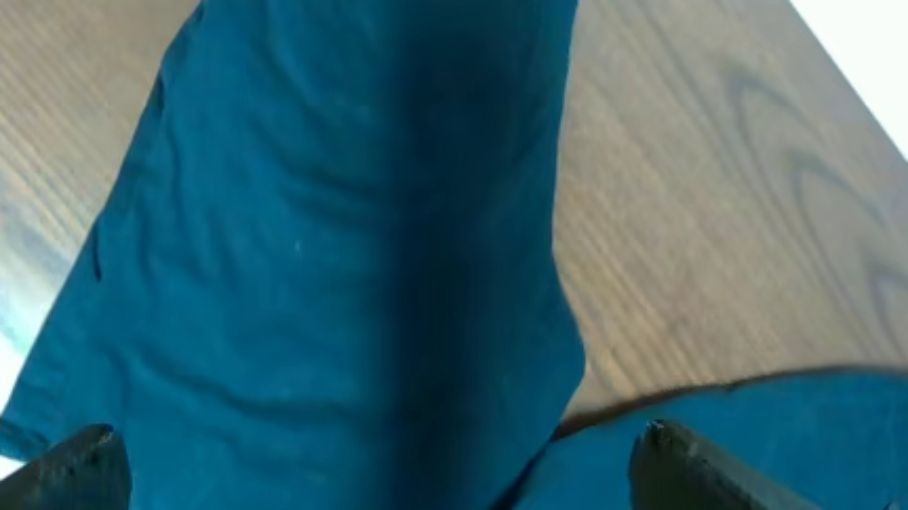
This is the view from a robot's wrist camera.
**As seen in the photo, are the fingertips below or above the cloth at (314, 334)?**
below

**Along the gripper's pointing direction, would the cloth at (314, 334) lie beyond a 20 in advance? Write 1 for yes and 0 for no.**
0

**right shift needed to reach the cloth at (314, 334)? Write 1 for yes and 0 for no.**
0

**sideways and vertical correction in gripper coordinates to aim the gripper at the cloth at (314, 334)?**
left: 1.6 in, down: 6.6 in

